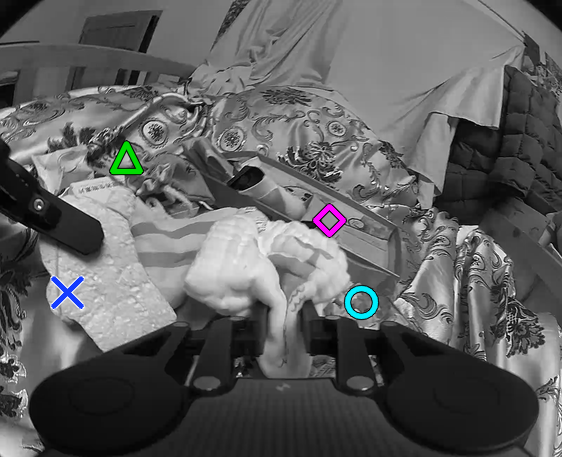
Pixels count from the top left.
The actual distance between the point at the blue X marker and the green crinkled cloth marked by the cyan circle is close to 213 millimetres.
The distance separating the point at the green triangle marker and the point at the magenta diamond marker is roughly 309 millimetres.
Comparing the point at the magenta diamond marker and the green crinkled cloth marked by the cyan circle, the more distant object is the point at the magenta diamond marker.
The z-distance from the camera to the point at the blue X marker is 81 millimetres.
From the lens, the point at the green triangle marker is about 323 millimetres away.
